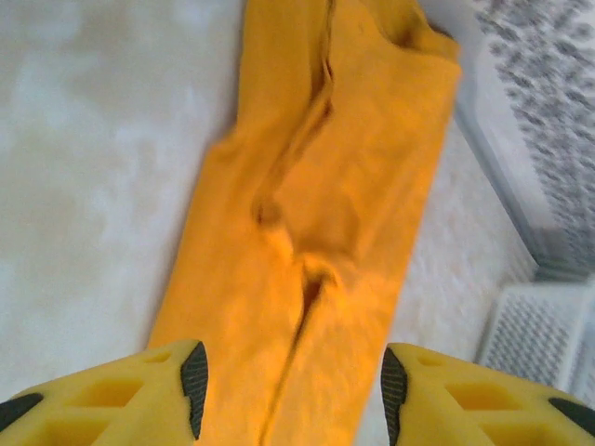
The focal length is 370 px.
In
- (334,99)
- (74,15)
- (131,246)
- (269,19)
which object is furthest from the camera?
(334,99)

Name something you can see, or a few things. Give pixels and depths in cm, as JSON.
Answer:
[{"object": "puckered ridge", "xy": [307, 279], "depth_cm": 24.9}]

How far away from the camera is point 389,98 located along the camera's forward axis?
25.8 cm

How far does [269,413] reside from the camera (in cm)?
24.6

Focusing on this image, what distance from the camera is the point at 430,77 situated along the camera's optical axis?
26.5cm

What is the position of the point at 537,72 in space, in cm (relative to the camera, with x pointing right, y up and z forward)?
(21.5, 13.4, 31.5)

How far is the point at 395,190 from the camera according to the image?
0.275m

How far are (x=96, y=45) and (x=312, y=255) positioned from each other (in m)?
0.160

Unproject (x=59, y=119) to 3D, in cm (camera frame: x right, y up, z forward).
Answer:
(-9.3, 4.3, 14.5)

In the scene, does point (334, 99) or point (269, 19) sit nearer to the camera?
point (269, 19)

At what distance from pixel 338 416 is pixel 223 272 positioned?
18.4cm

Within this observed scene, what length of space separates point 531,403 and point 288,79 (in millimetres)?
192

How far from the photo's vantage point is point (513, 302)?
1.652 ft

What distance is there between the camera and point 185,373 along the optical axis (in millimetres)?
77

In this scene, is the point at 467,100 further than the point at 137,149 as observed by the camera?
Yes

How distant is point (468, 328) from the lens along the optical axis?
1.550ft

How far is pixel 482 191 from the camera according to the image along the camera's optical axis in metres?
0.435

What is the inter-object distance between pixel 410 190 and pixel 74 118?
23.8cm
